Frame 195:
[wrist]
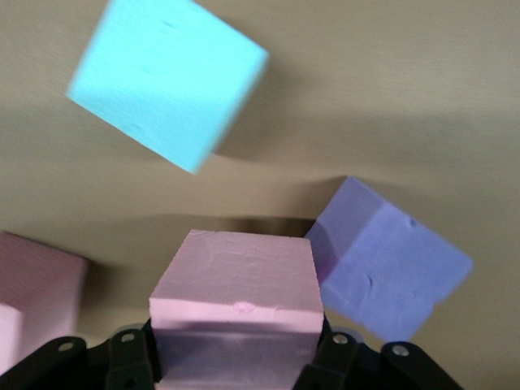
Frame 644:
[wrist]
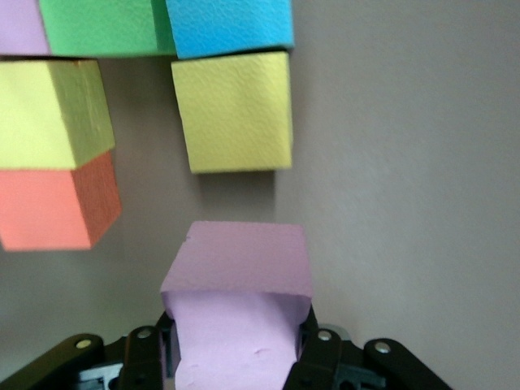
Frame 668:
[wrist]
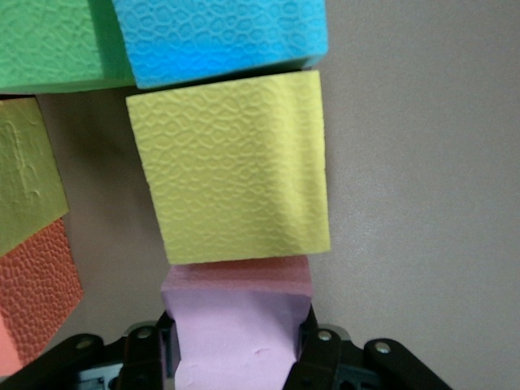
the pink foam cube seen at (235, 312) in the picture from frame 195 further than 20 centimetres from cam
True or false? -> false
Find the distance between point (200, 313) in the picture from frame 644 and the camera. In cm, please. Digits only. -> 12.4
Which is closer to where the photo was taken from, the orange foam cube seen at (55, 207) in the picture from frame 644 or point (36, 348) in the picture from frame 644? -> orange foam cube seen at (55, 207) in the picture from frame 644
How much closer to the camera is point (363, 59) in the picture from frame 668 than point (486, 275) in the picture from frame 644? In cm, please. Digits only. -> 11.6
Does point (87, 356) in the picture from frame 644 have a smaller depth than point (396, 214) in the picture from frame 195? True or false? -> true
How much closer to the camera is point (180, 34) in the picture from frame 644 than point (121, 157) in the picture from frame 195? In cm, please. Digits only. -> 3.9
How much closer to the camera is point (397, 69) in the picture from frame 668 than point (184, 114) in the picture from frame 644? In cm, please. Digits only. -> 2.9
